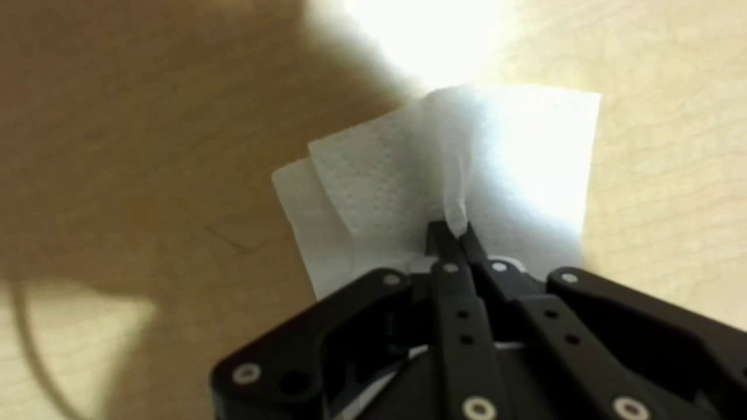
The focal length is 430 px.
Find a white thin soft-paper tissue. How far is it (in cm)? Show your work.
Position in the image: (475, 156)
Edge pixels: (281, 202), (588, 174)
Span in the image = √((588 - 281)² + (202 - 174)²) = 308 px
Real span ≈ 12.3 cm
Depth = focal length × real span / span in the image = 430 × 12.3 / 308 = 17.2 cm
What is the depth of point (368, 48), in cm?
16.3
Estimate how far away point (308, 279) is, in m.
0.175
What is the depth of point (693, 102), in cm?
17.2
